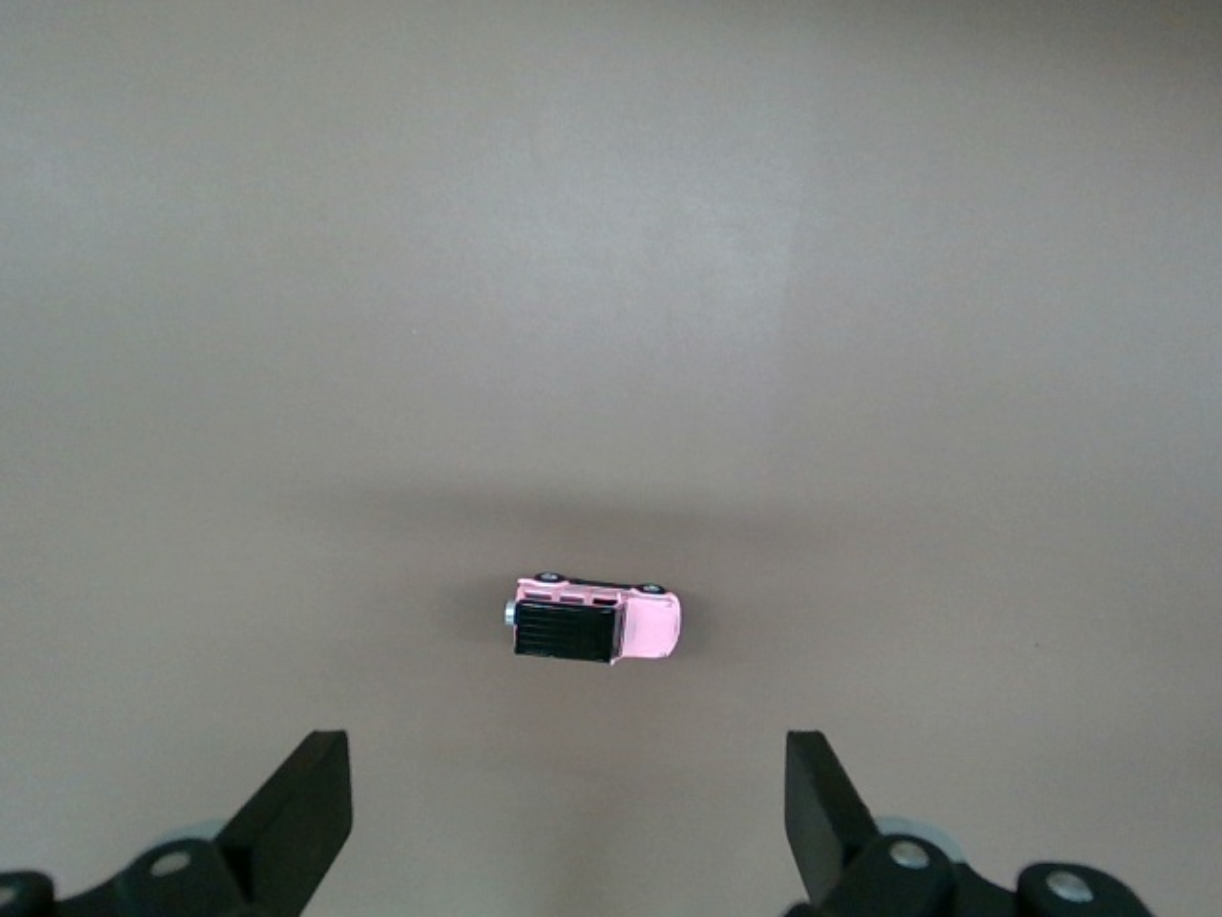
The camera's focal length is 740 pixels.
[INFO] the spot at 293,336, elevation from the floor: 0 millimetres.
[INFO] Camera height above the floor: 564 millimetres.
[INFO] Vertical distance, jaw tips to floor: 411 millimetres.
